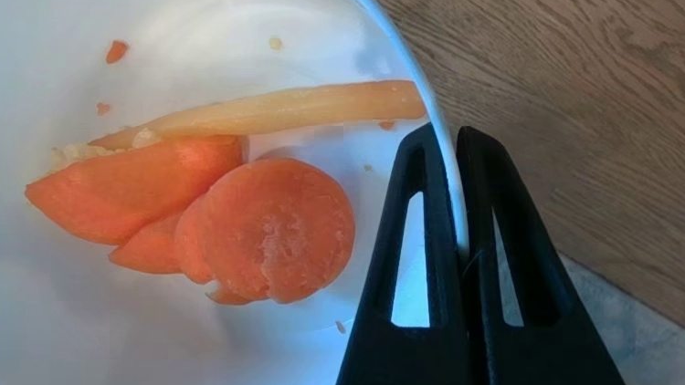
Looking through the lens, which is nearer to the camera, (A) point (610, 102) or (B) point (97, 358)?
(B) point (97, 358)

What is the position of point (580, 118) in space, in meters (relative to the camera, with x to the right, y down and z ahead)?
(0.249, -0.078, 0.589)

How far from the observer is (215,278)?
0.475ft

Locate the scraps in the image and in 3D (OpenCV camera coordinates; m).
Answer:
(219,198), at (-0.027, 0.001, 0.138)

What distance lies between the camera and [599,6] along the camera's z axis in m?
0.533

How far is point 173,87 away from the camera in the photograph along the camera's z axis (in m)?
0.154

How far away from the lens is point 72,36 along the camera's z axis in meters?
0.141

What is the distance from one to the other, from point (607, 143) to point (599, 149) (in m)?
0.010

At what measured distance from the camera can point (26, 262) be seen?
0.489 ft

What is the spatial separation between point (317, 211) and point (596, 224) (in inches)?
23.19

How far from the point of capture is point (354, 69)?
0.136 meters

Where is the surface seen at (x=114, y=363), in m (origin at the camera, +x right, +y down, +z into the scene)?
(-0.054, 0.041, 0.150)

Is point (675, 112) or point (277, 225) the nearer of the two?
point (277, 225)

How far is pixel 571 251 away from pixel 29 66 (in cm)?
63.5

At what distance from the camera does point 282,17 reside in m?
0.138

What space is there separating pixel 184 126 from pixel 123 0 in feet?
0.103

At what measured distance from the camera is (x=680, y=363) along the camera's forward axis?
2.355ft

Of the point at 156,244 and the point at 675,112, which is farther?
the point at 675,112
